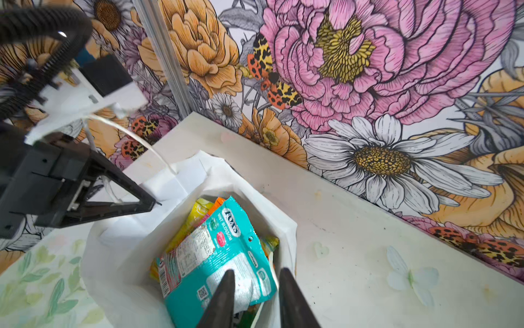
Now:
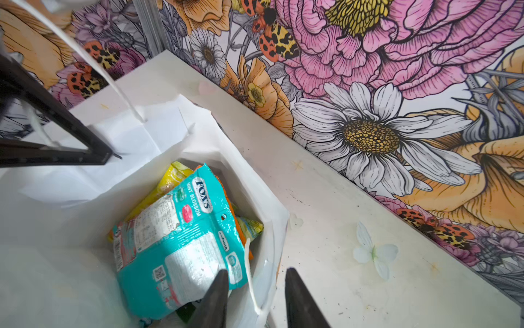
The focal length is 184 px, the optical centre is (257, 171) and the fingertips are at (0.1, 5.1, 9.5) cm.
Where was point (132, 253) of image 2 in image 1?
[177, 279]
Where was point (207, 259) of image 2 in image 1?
[242, 276]
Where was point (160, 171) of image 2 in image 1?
[188, 208]
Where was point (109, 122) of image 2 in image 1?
[153, 179]
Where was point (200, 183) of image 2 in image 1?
[228, 212]
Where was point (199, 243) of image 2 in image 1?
[234, 263]
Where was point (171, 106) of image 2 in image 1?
[194, 159]
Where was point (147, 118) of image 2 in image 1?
[178, 171]
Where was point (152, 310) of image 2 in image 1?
out of view
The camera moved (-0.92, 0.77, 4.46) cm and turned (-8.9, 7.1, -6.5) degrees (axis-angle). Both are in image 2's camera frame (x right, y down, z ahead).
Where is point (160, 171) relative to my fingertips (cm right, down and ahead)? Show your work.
Match in image 1: (188, 208)
Lens distortion: small
Without the rotation = (188, 208) rotated by (8.9, -7.1, 6.5) degrees = (160, 171)
Disparity in x = 160 - 160 = 0 px, too small to triangulate
Depth: about 22.7 cm
Right of the camera = (x - centre x) * depth / focal length = (160 - 257) * 22.7 / 184 = -12.0 cm
Down from the camera = (y - centre y) * depth / focal length = (171 - 171) * 22.7 / 184 = 0.0 cm
Offset = (right, down, depth) - fingertips = (-12.0, 0.0, 22.7) - (0.1, 5.1, 9.5) = (-12.1, -5.1, 13.2) cm
Between the fingers? no
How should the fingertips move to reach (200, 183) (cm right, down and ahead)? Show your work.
Match in image 1: (228, 212)
Lens distortion: small
Without the rotation = (228, 212) rotated by (8.9, -7.1, 6.5) degrees = (202, 179)
Disparity in y = 179 - 183 = -4 px, too small to triangulate
Depth: about 21.4 cm
Right of the camera = (x - centre x) * depth / focal length = (200 - 257) * 21.4 / 184 = -6.6 cm
Down from the camera = (y - centre y) * depth / focal length = (183 - 171) * 21.4 / 184 = 1.4 cm
Offset = (right, down, depth) - fingertips = (-6.6, 1.4, 21.4) - (0.1, 5.1, 9.5) = (-6.7, -3.7, 11.9) cm
Between the fingers? no
